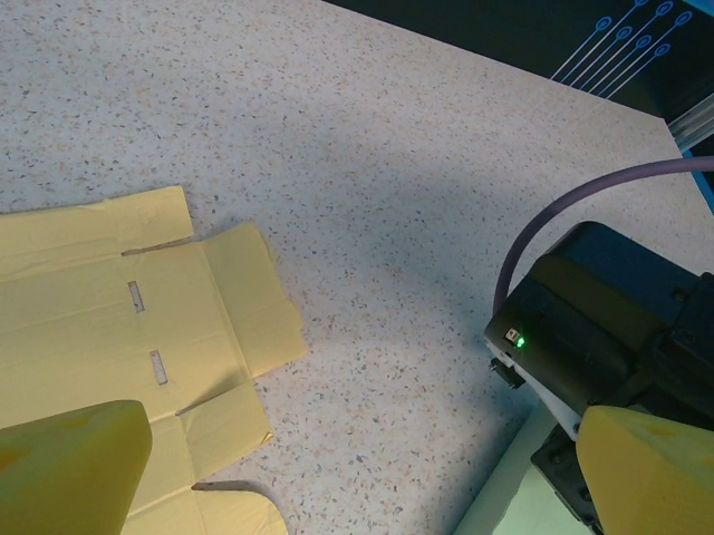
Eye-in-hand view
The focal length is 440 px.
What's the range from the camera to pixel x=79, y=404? 225 mm from the camera.
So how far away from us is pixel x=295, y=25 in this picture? Roughly 423 mm.
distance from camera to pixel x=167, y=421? Pixel x=167, y=421 sits about 237 mm away.
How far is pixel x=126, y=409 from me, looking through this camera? Approximately 86 mm.
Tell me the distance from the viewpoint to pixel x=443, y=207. 395 mm, roughly.
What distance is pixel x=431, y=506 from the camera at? About 275 mm from the camera.
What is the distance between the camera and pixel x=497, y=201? Roughly 430 mm.
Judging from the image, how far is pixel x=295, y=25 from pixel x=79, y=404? Roughly 377 mm.
